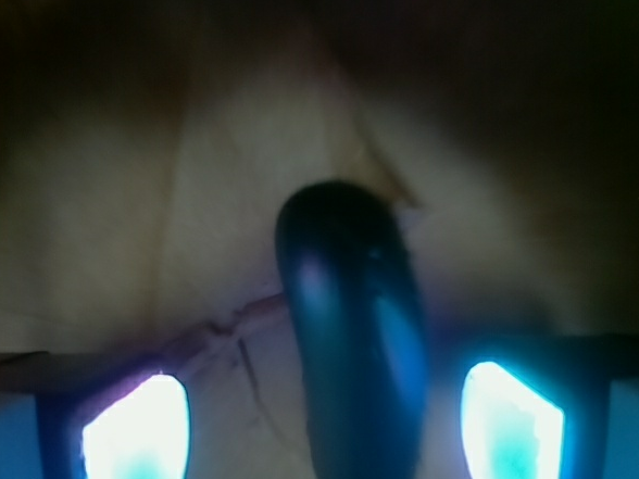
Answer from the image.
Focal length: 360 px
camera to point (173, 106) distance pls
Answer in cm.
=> 8.3
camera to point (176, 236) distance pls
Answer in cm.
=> 8.6
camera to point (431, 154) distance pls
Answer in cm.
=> 8.3
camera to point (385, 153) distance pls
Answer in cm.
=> 8.4
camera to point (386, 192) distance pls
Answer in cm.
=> 8.4
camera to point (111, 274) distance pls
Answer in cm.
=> 8.4
